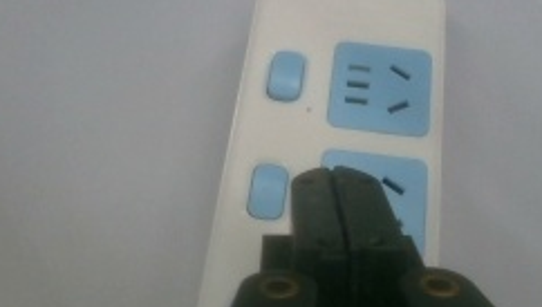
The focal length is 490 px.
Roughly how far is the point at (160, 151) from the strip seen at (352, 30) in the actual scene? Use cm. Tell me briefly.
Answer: Best guess: 8.7 cm.
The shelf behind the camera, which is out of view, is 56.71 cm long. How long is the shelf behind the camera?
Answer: 56.71 cm
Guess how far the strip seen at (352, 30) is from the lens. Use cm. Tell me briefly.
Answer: Its depth is about 17.9 cm.
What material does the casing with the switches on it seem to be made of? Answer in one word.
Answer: Plastic
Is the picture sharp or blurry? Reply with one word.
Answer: Blurry
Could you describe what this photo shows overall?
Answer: A white power strip with light blue switches and socket panels lies on a plain pale grey surface. A dark gripper reaches in from the bottom of the frame and covers part of the lower socket.
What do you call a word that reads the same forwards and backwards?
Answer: A palindrome
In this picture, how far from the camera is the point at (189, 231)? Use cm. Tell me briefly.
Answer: Estimated at 18.2 cm.
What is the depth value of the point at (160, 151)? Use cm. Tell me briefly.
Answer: It's about 19.5 cm away.
